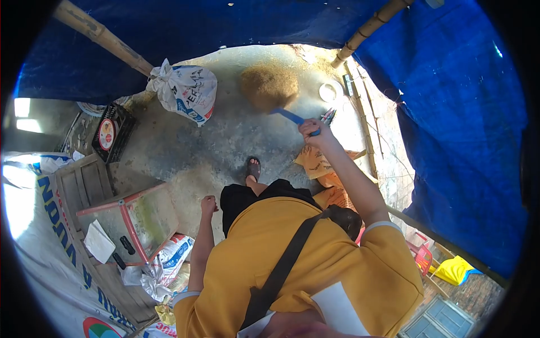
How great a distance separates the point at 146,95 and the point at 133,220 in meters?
1.015

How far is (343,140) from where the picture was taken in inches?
50.35

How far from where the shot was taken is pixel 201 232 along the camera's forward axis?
49.1 cm

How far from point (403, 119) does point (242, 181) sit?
3.901 ft

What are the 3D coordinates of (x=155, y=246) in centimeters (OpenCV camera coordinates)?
(-72.0, 50.0, 84.2)

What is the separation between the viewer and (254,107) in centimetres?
121.4

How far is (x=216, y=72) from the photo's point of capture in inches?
45.55

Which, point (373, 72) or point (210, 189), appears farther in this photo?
point (210, 189)

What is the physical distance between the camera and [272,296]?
0.528ft

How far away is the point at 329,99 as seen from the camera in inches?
51.96

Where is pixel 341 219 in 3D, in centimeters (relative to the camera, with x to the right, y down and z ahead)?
(20.7, 14.6, 44.7)

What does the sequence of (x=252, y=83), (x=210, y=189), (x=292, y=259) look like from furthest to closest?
(x=210, y=189) > (x=252, y=83) > (x=292, y=259)

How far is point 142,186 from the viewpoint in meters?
1.210

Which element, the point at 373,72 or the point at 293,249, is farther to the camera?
the point at 373,72

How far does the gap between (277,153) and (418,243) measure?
282.6 cm

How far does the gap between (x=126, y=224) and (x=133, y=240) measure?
3.60 inches

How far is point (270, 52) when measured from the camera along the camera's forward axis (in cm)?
119.2

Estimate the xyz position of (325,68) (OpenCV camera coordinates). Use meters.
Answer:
(0.496, -0.864, 1.261)

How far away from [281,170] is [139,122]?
1.250 meters

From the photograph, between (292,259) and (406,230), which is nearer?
(292,259)

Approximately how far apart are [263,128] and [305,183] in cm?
55.1

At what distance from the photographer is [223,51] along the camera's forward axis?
1.121 metres

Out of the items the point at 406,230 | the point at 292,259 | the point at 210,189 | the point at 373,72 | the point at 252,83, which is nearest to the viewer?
the point at 292,259
